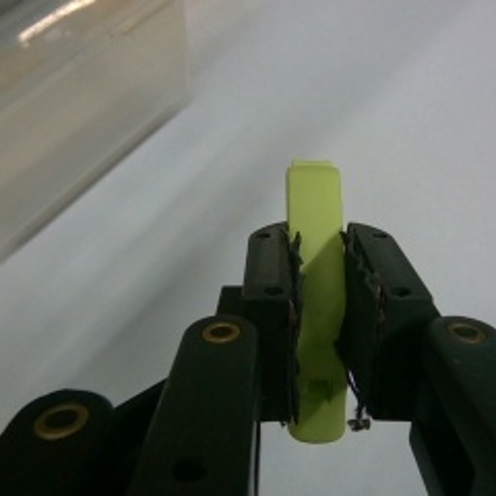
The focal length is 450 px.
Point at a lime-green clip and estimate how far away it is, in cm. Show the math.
Pixel: (315, 257)
Edges: (315, 162), (317, 443)
Apparent span = sqrt((317 - 315)^2 + (443 - 162)^2) = 281 px
Physical span ≈ 5.9 cm
Depth = focal length * physical span / apparent span = 450 * 5.9 / 281 = 9.4 cm
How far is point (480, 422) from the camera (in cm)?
5.2
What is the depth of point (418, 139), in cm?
23.4
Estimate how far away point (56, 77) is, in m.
0.134
